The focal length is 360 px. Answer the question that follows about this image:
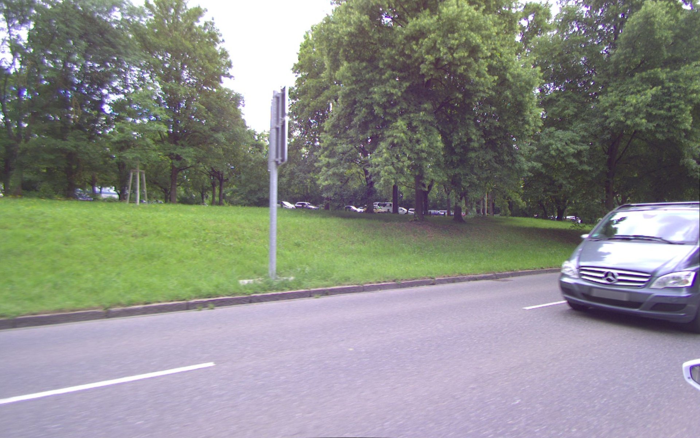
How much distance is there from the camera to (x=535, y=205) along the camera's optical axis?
44762 mm

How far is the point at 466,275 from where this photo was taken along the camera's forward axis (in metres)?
10.6

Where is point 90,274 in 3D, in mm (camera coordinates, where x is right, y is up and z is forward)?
(-5635, -1086, 7704)

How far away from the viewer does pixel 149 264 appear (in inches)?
342

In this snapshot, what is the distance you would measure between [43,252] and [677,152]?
26.0m

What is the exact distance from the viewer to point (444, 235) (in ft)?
54.0

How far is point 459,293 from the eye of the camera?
8029mm

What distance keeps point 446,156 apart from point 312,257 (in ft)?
28.2

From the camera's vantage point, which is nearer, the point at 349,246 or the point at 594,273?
the point at 594,273

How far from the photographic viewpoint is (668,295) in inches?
221

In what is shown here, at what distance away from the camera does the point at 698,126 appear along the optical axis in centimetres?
1651

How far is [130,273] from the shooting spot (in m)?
7.58

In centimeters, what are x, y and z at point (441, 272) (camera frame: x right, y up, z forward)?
(253, -139, 1024)

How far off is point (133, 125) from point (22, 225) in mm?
13153

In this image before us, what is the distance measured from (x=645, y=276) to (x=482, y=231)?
1333cm

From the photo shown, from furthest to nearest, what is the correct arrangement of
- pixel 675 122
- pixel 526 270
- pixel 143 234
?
pixel 675 122 > pixel 526 270 > pixel 143 234

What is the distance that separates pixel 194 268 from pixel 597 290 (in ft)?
27.9

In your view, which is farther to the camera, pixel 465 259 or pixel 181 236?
pixel 465 259

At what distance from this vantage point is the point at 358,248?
12.8 meters

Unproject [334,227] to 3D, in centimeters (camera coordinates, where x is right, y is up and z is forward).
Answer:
(-72, -25, 1441)

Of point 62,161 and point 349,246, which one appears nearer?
point 349,246

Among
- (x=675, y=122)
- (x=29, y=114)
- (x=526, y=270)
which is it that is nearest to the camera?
(x=526, y=270)

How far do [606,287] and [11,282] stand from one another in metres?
11.0
